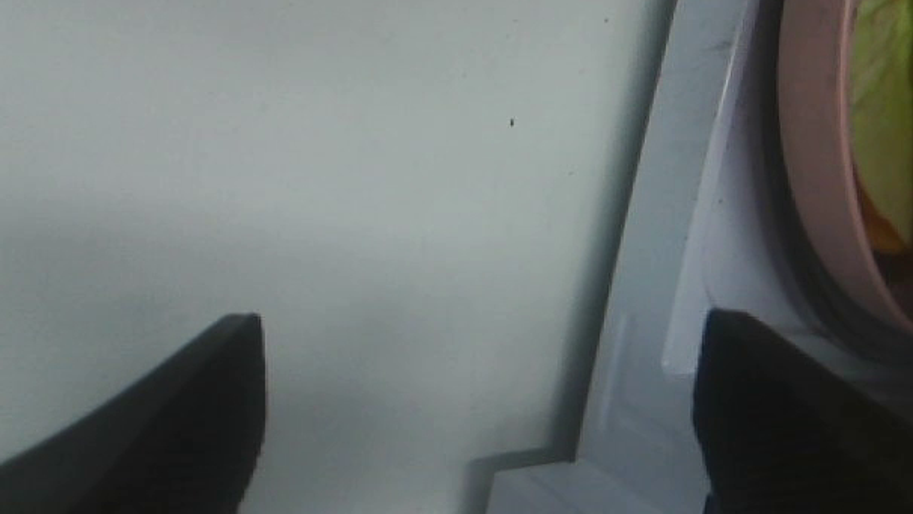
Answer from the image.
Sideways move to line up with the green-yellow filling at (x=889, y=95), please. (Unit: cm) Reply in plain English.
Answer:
The left-right offset of the green-yellow filling at (x=889, y=95) with respect to the end effector is 13.2 cm to the right.
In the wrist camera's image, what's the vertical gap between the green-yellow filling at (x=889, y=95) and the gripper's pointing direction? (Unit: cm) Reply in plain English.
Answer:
Aligning the fingers with the green-yellow filling at (x=889, y=95), as seen in the wrist camera, takes a vertical move of 0.8 cm up.
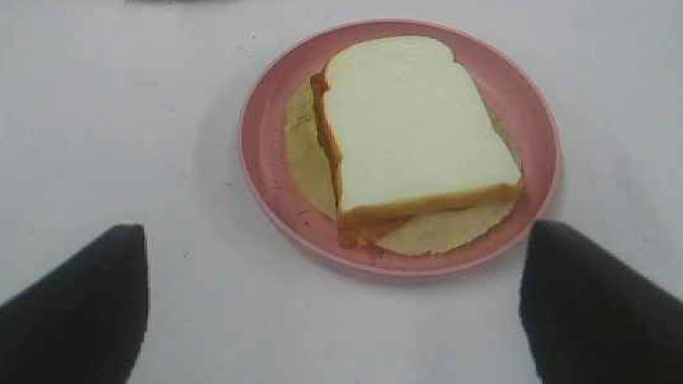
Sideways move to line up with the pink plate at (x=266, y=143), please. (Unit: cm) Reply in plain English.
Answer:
The left-right offset of the pink plate at (x=266, y=143) with respect to the end effector is 4.1 cm to the left.
